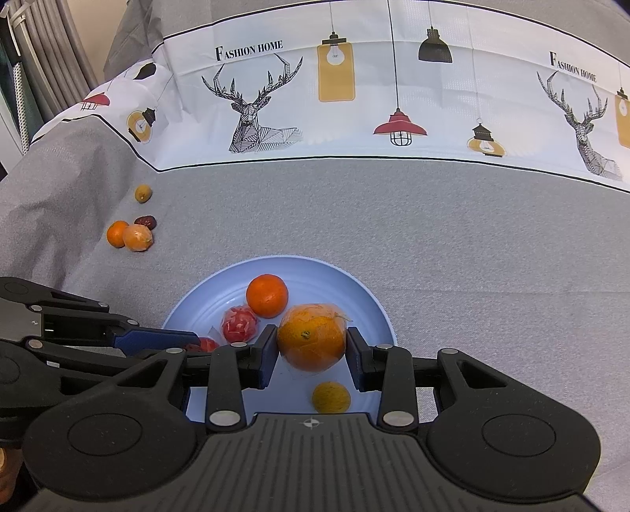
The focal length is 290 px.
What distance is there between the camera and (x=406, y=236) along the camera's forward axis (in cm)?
29.4

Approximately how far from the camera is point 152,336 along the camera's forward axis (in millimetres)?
158

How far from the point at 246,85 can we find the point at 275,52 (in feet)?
0.270

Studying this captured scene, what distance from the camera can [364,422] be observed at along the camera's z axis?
0.180ft

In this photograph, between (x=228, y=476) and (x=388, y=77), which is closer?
(x=228, y=476)

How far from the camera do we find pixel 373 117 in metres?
0.418

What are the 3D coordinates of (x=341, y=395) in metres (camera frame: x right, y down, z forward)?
(0.021, 0.091, 0.189)

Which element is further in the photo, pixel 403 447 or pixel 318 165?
pixel 318 165

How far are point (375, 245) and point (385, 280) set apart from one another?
0.044 meters

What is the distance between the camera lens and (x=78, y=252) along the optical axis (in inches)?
13.30

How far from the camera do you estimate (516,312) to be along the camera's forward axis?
0.718ft

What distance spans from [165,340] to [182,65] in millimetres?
544

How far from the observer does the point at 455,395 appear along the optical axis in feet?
0.206

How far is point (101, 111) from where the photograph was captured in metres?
0.353

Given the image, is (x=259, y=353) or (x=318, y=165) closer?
(x=259, y=353)

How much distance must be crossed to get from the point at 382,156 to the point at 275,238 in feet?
0.640

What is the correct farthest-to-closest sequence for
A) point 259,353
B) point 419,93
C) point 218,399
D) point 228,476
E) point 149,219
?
point 419,93 → point 149,219 → point 259,353 → point 218,399 → point 228,476

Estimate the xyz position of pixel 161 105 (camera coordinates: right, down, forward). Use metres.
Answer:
(-0.294, -0.307, 0.462)

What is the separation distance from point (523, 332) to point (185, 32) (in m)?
0.695

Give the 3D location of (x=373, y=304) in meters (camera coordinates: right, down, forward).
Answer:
(0.048, 0.032, 0.225)

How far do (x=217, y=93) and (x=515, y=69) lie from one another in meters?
0.547

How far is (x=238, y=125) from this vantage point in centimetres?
47.4

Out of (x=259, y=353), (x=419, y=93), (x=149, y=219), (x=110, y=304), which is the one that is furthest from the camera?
(x=419, y=93)
